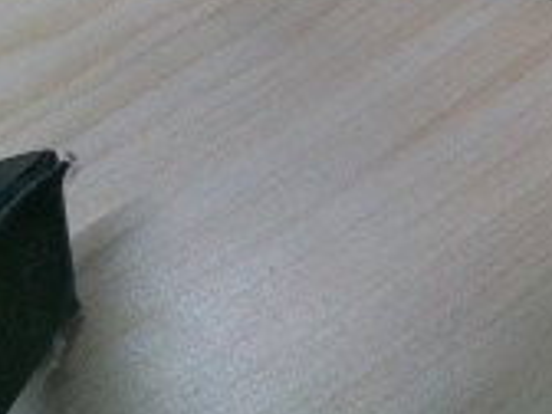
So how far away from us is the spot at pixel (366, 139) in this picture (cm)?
11.1 cm
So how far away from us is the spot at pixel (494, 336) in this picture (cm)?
9.9 cm
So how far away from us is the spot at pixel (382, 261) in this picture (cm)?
10.4 cm
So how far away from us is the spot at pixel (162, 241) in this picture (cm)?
10.7 cm
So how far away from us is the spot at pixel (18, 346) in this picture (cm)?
7.8 cm
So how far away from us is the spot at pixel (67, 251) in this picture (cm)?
8.7 cm
